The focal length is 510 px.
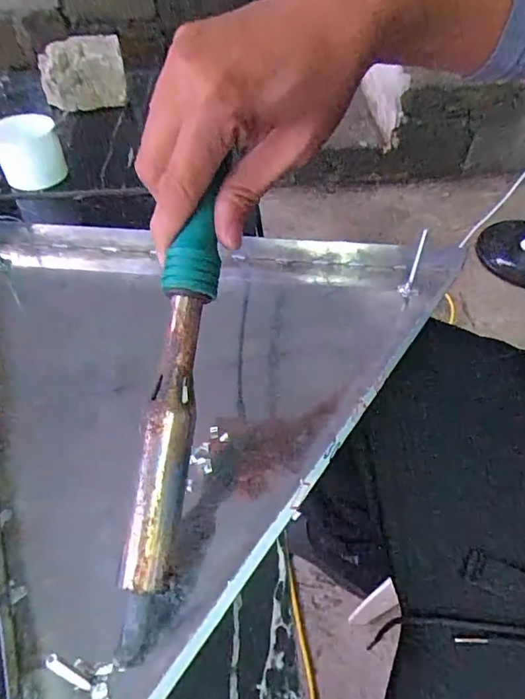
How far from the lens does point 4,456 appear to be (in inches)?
13.18

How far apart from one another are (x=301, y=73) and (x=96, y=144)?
47.1cm

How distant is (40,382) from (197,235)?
19.0 centimetres

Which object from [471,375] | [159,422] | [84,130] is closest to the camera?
[159,422]

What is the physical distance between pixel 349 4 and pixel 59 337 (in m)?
0.30

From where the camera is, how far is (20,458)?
33.5 cm

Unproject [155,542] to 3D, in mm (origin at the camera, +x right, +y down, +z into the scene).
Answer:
(-52, 93, 247)

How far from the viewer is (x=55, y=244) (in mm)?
478

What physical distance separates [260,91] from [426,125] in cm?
154.3

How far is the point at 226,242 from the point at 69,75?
491 mm

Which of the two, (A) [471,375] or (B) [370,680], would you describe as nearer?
(A) [471,375]

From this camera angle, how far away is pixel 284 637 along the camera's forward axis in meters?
0.27

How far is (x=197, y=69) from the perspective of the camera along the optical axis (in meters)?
0.23

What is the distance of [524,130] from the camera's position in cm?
155.1

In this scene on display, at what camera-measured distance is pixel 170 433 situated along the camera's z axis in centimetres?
25.5

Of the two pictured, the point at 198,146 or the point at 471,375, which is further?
the point at 471,375

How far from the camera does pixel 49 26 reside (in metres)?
2.20

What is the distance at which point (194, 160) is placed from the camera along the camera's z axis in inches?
9.43

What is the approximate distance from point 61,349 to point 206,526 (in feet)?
0.60

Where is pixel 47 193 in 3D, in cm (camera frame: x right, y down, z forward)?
(-22.3, -16.3, 53.2)

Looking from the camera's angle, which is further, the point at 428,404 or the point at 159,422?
the point at 428,404

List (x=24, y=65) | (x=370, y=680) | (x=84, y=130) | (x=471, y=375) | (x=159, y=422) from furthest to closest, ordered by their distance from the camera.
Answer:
(x=24, y=65)
(x=370, y=680)
(x=84, y=130)
(x=471, y=375)
(x=159, y=422)

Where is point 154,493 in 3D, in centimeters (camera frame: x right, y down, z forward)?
(-5.3, 7.0, 25.0)
